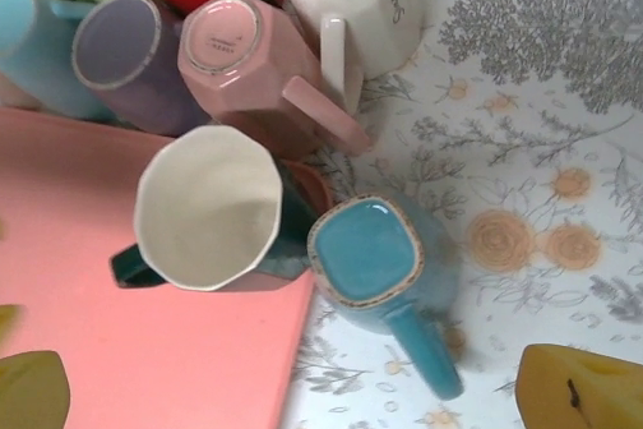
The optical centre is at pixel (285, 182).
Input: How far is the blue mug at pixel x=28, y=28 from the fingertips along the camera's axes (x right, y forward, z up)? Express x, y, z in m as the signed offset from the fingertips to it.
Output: [-0.180, 0.251, 0.142]
